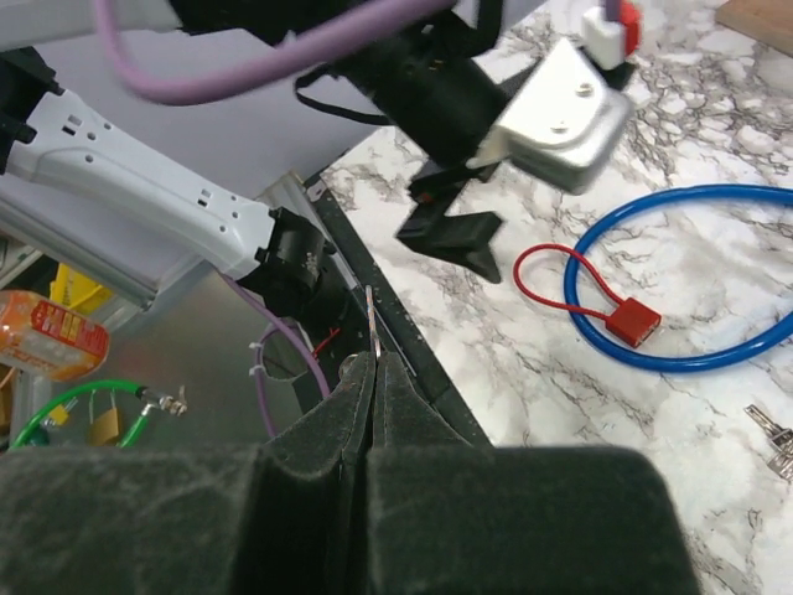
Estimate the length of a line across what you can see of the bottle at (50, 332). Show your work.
Physical size ≈ 10.2 cm
Edges: (35, 373), (60, 306)
Size in the image = √((60 − 35)² + (373 − 306)²) = 72 px
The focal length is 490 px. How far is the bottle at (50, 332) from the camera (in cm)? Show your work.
Distance = focal length × physical size / size in the image = 490 × 10.2 / 72 = 69.4 cm
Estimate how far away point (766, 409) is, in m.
0.351
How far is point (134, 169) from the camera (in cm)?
37.7
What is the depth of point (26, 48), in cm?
33.2
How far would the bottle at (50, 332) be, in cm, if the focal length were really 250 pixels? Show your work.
Distance = focal length × physical size / size in the image = 250 × 10.2 / 72 = 35.4 cm
